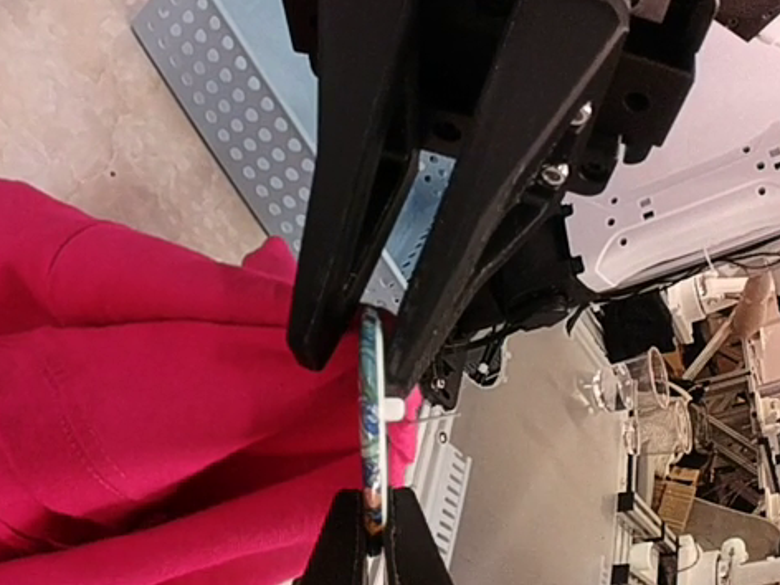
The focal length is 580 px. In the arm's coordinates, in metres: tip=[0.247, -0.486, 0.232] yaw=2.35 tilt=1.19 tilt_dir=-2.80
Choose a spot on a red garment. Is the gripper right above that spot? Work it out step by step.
Red garment: pixel (81, 425)
Going straight down, the gripper lands at: (261, 514)
Gap right in the image ≈ -0.032 m
Gap up in the image ≈ 0.016 m
Image right, in the arm's axes = (cos(yaw), sin(yaw)) = (cos(2.35), sin(2.35)) = (-0.703, 0.711)
Image up, in the arm's axes = (-sin(yaw), cos(yaw)) = (-0.711, -0.703)
Move = gap right × image right + gap up × image up = -0.032 × (-0.703, 0.711) + 0.016 × (-0.711, -0.703) = (0.011, -0.034) m
Goal = tip + move = (0.247, -0.486) + (0.011, -0.034) = (0.258, -0.520) m
Length of the move = √(0.011² + (-0.034)²) = 0.036 m
Lined up (within 0.02 m)? 0.036 ≥ 0.02, so no
